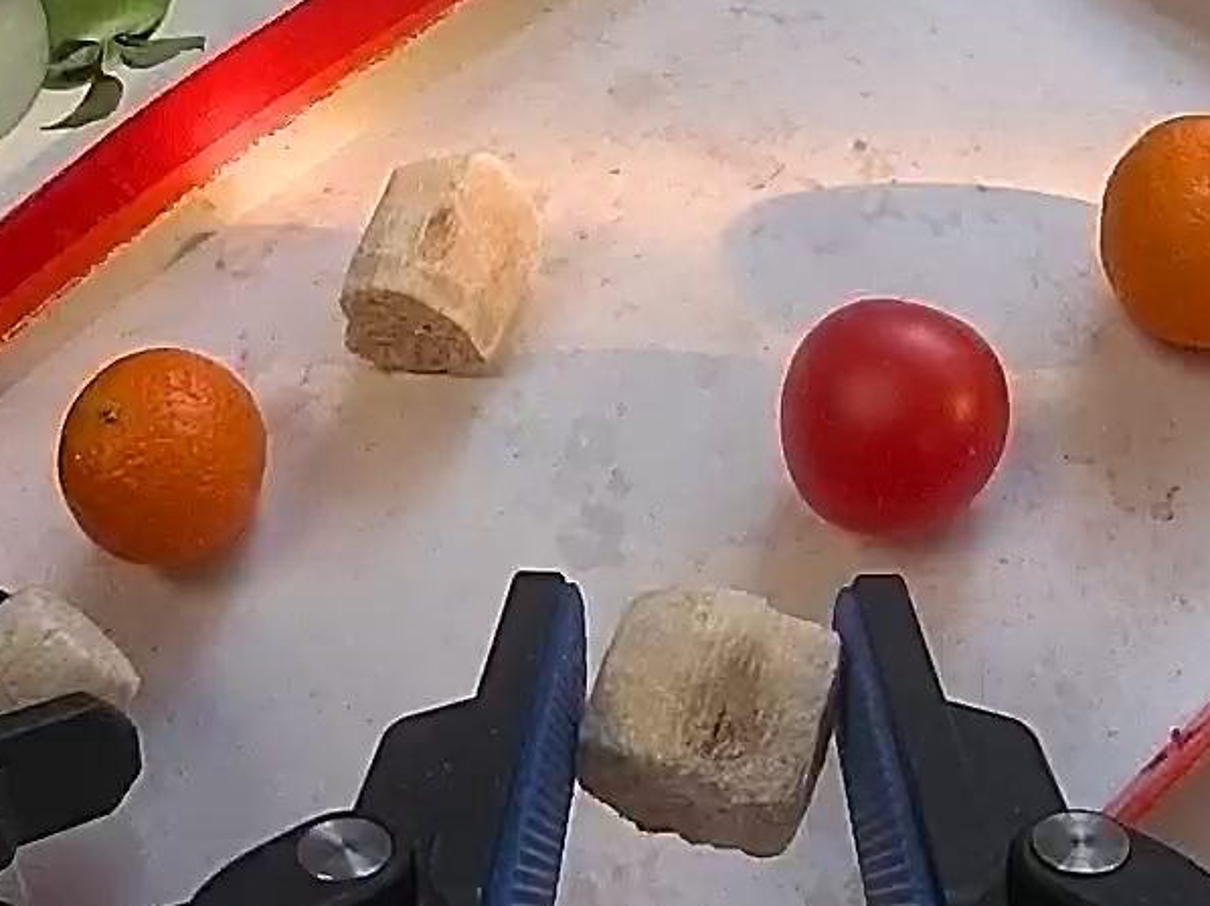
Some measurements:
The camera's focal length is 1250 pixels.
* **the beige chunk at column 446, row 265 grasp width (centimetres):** 3.0
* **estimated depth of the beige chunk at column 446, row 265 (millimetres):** 194
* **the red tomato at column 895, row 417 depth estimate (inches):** 6.4
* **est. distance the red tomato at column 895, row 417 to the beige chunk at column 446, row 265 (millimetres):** 76
